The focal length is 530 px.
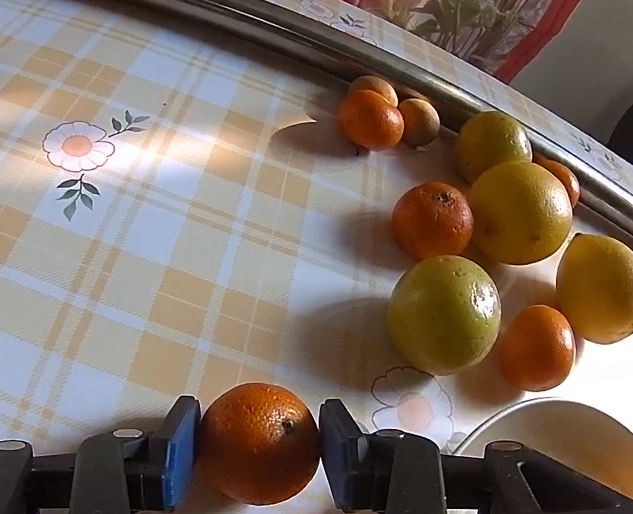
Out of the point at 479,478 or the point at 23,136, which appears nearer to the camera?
the point at 479,478

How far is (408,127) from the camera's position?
0.299 metres

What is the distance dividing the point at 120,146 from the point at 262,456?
0.500 feet

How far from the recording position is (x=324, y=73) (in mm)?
317

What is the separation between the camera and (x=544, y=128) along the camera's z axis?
425mm

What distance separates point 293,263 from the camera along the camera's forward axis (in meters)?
0.222

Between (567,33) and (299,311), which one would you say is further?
(567,33)

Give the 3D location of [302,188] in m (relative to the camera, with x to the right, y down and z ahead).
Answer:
(-0.006, -0.032, 0.250)

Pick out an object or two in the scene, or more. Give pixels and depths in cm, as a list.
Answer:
- shallow cream bowl (587, 442): 21.0 cm

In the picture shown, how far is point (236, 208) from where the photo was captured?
8.89 inches

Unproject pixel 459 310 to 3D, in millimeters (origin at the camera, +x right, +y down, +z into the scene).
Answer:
(53, 19, 192)

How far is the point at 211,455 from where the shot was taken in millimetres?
130

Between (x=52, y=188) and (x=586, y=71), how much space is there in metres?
1.511

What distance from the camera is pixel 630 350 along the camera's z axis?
29.9 cm

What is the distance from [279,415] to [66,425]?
0.070 m

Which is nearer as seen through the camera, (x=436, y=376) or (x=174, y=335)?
(x=174, y=335)

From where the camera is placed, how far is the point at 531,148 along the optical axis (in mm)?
299

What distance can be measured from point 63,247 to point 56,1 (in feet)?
0.589
